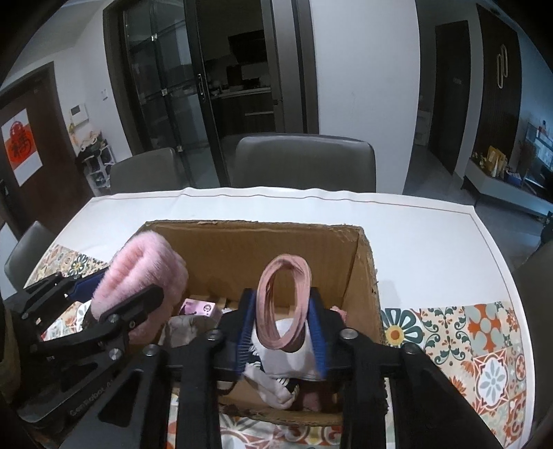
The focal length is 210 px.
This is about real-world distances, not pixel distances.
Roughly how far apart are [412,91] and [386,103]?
0.618ft

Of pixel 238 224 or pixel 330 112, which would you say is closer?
pixel 238 224

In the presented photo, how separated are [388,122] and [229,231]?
47.49 inches

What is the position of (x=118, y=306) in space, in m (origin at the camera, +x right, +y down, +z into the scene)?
(-0.095, 0.040, 0.095)

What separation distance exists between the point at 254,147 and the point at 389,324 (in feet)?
1.603

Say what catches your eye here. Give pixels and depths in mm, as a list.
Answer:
- white cloth (280, 359): 138 mm
- grey chair (304, 162): 492 mm
- tabletop (415, 235): 352 mm

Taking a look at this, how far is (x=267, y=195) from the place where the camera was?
1.591 feet

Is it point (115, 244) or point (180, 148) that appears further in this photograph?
point (180, 148)

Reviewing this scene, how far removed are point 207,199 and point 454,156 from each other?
2798 millimetres

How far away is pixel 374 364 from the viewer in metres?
0.060

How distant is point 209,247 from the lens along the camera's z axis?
211mm

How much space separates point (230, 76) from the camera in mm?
2676

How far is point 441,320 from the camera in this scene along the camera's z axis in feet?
0.743

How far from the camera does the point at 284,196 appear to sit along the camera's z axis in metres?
0.475

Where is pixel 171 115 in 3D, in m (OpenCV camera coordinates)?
(-0.809, -0.916, 1.259)

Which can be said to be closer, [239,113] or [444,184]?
[444,184]

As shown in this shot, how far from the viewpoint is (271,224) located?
0.183 metres

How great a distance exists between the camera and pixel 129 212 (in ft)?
1.721
